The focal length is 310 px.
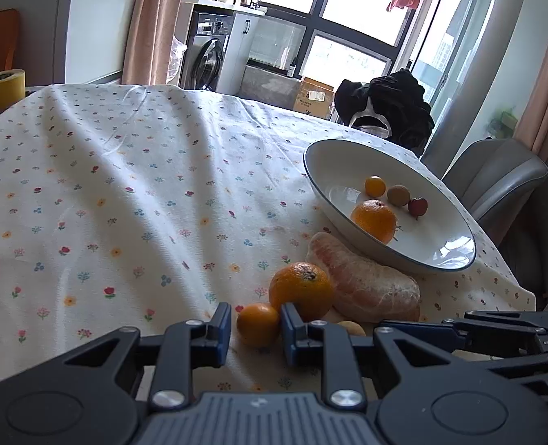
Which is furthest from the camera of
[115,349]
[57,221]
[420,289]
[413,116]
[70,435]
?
[413,116]

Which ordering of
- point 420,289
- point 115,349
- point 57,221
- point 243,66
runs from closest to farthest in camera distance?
point 115,349, point 57,221, point 420,289, point 243,66

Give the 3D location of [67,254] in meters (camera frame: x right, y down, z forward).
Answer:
(-0.134, 0.020, 0.163)

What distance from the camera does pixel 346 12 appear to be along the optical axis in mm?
2166

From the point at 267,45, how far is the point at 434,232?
9.117ft

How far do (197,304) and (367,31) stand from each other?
9.399ft

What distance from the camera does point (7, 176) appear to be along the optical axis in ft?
0.63

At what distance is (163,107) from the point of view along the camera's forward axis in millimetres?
384

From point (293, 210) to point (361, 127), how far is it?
107.1 cm

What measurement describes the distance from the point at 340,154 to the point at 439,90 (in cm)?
143.3

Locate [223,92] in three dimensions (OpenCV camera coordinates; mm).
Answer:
(-395, -1060, 2293)

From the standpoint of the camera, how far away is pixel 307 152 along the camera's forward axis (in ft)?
0.95

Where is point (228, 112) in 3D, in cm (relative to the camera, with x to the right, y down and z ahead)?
(-6.6, -16.5, 42.9)

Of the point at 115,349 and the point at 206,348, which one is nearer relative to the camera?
the point at 115,349

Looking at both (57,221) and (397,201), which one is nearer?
(57,221)

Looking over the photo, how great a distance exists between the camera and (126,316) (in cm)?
15.1

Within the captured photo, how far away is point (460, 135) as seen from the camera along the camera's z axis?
1.12 m

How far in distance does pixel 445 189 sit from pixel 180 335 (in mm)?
522

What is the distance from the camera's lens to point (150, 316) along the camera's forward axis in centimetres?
15.6

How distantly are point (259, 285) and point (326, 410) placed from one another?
0.15 m

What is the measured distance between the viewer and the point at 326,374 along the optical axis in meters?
0.07

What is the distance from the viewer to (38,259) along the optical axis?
152 millimetres
